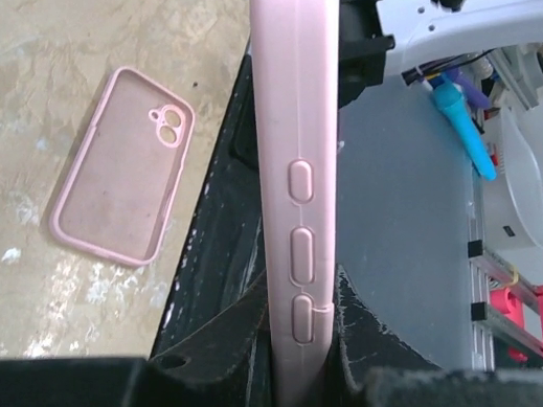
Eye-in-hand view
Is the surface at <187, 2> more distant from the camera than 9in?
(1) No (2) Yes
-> 2
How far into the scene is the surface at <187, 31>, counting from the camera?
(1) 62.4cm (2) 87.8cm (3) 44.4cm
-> 3
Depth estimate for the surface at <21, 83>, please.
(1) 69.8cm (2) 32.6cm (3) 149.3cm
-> 2
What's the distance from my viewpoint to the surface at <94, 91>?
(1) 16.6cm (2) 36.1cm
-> 2
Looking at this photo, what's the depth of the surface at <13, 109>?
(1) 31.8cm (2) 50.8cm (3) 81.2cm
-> 1
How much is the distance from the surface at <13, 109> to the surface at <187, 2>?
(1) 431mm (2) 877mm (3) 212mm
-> 3
